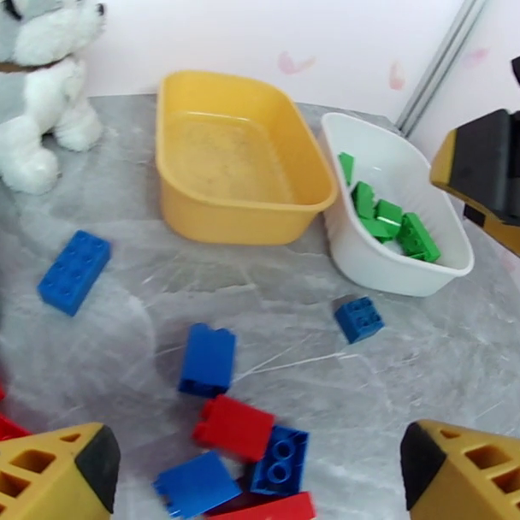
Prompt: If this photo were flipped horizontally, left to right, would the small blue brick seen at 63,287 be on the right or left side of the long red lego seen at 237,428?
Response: Right.

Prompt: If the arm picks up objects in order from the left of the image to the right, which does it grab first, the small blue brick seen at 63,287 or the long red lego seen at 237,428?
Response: The small blue brick.

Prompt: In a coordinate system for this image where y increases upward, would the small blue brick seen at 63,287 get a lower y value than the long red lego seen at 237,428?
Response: No.

